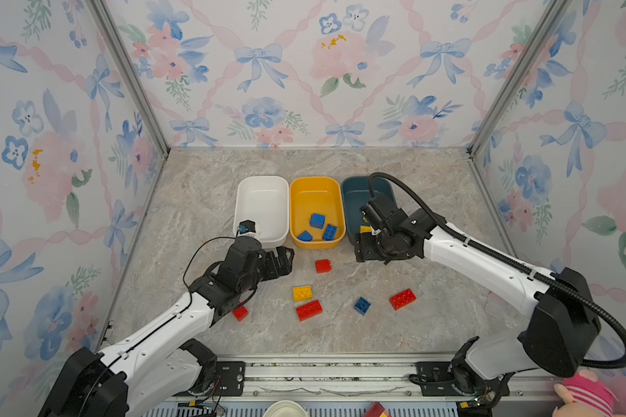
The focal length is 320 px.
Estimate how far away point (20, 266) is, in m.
0.615
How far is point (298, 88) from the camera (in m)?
1.067
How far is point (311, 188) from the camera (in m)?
1.071
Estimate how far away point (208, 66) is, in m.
1.006
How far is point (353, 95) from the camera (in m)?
1.091
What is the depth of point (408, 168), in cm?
117.9
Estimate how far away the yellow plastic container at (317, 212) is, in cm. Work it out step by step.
Real size ≈ 24.1 cm
Edge pixels: (317, 176), (317, 249)
Size in the image = 249 - 176 = 73 px
Distance from the camera = focal length * real size / size in the image = 320 * 24.1 / 73 = 105.6 cm
